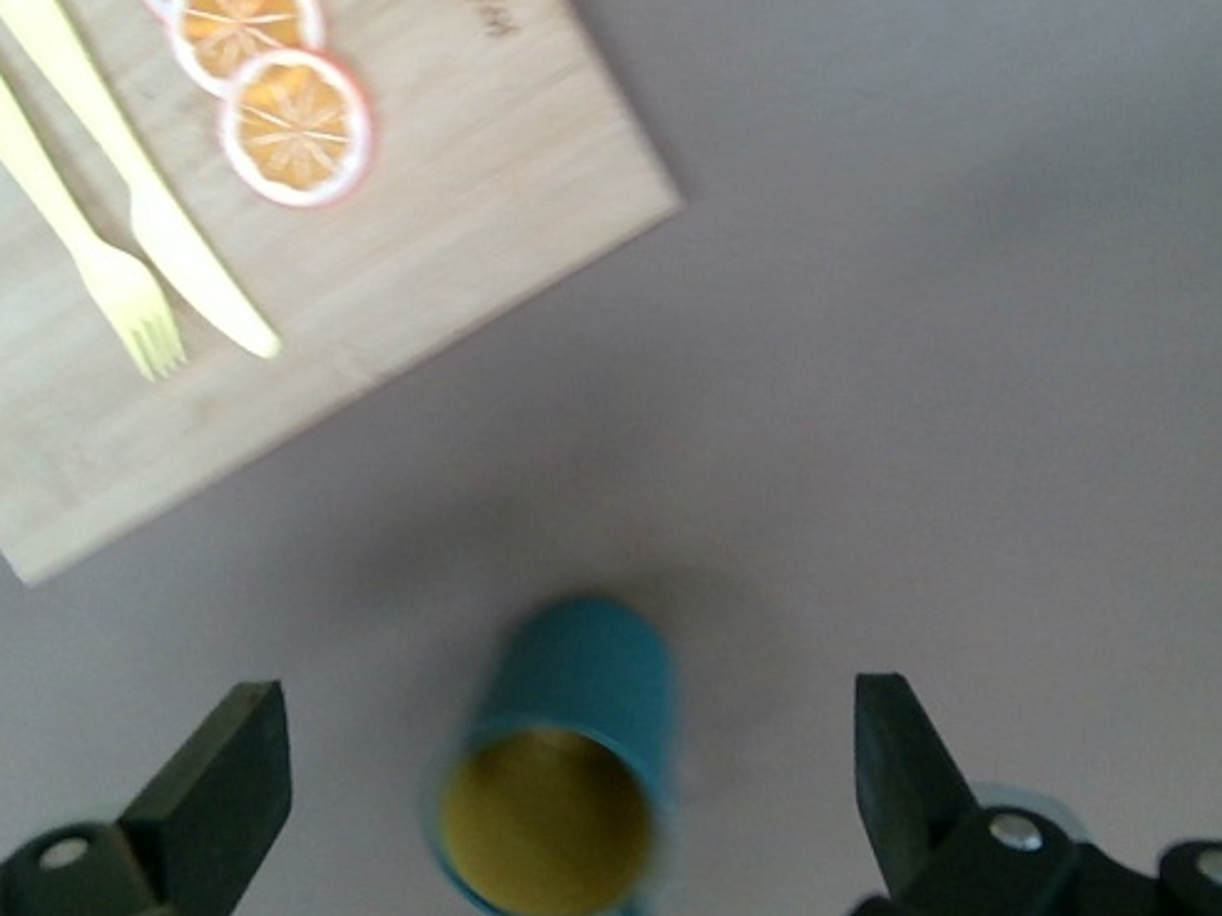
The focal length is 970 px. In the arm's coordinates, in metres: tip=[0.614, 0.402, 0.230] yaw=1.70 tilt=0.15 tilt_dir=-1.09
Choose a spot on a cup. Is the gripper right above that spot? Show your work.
Cup: pixel (548, 802)
Where the gripper would land: (680, 399)
Error right in the image ≈ -0.048 m
Error up in the image ≈ -0.148 m
Image right, in the arm's axes = (cos(yaw), sin(yaw)) = (cos(1.70), sin(1.70)) = (-0.129, 0.992)
Image up, in the arm's axes = (-sin(yaw), cos(yaw)) = (-0.992, -0.129)
Move = error right · image right + error up · image up = -0.048 · (-0.129, 0.992) + (-0.148) · (-0.992, -0.129) = (0.153, -0.029) m
New position = tip + move = (0.614, 0.402) + (0.153, -0.029) = (0.767, 0.373) m
Distance to move = √(0.153² + (-0.029)²) = 0.156 m
Lined up (within 0.02 m)? 0.156 ≥ 0.02, so no
